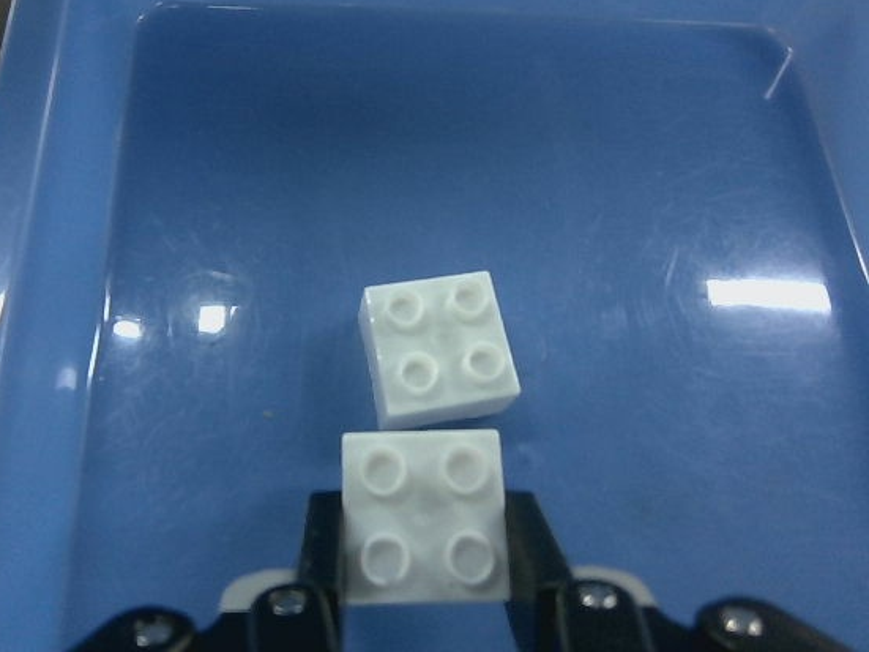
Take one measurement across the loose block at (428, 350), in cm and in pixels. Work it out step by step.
True size ≈ 3.3 cm
Opposite edges: (368, 360), (507, 339)
Size in pixels = √((507 - 368)² + (360 - 339)²) = 141 px
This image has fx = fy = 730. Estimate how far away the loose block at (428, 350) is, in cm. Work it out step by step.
Depth = focal length × true size / size in pixels = 730 × 3.3 / 141 = 17.1 cm
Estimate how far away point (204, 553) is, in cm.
16.9
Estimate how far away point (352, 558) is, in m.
0.141
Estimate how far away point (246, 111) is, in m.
0.220
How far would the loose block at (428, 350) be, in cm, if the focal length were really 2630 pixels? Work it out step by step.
Depth = focal length × true size / size in pixels = 2630 × 3.3 / 141 = 61.6 cm
